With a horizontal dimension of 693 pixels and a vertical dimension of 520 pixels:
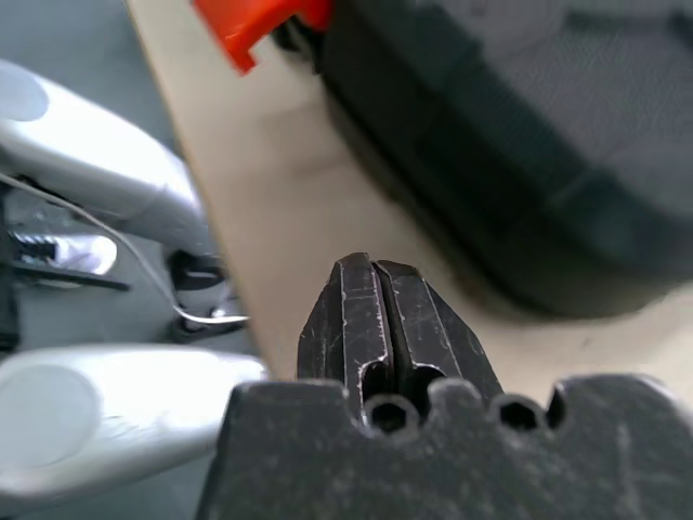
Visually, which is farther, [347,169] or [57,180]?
[57,180]

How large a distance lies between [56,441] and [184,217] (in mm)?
250

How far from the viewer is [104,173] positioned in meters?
0.353

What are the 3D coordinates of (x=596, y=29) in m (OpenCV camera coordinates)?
(0.062, -0.056, 0.103)

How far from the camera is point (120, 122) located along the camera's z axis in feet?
1.239

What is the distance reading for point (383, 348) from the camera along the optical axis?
0.064 meters

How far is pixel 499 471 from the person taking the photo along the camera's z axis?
1.71 inches

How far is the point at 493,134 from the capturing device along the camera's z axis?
4.05 inches

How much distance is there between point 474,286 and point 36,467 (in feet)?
0.825

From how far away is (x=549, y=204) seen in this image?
3.95 inches

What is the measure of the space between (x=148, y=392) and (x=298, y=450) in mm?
286

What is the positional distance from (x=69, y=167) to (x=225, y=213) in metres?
0.249

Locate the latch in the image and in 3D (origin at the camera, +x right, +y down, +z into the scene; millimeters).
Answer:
(261,22), at (-20, -61, 109)

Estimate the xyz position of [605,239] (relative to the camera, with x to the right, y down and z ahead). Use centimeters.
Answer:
(6.1, -0.4, 9.8)

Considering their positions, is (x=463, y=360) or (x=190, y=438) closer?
(x=463, y=360)

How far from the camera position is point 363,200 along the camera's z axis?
15.5 cm

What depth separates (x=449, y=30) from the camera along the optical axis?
10.3 centimetres
